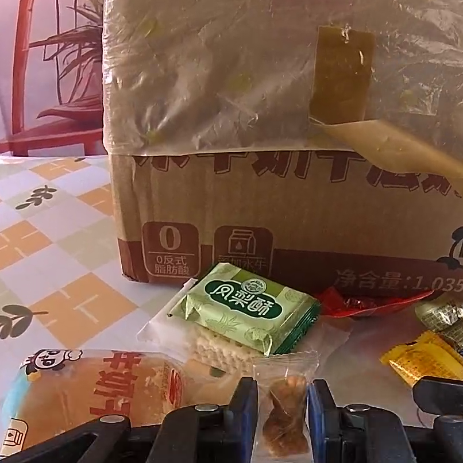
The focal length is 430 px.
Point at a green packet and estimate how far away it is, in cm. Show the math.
Pixel: (231, 301)
Opposite edges: (194, 286), (305, 332)
Span in the image = √((305 - 194)² + (332 - 286)²) = 120 px
True span ≈ 6.6 cm
Depth = focal length × true span / span in the image = 430 × 6.6 / 120 = 23.6 cm
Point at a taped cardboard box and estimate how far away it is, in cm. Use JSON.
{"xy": [397, 99], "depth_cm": 20.3}
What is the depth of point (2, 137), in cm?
54.2
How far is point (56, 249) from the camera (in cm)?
30.6
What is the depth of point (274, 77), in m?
0.196
